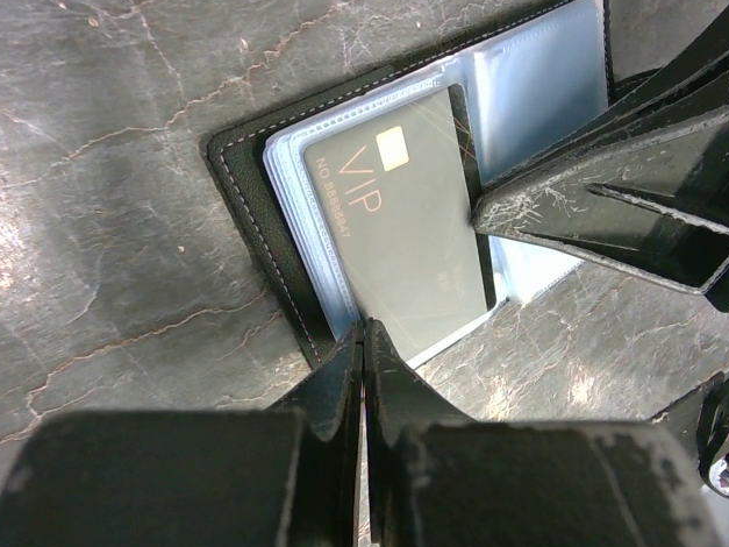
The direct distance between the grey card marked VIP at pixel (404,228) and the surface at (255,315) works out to 53 millimetres.
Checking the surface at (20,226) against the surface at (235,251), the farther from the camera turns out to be the surface at (235,251).
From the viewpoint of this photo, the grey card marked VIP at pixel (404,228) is 144 millimetres away.
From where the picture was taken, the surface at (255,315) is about 138 millimetres away.
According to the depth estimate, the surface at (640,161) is 132 millimetres from the camera.
